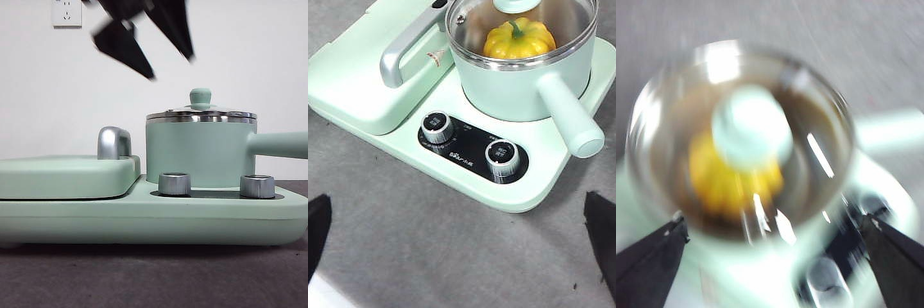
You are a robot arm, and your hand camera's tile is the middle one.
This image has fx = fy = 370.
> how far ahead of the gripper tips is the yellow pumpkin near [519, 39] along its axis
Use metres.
Approximately 0.313 m.
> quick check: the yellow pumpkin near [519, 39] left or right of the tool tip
Right, judging by the image.
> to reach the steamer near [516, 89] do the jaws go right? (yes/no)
Yes
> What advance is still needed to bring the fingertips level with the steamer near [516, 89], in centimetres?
24.6 cm or so.
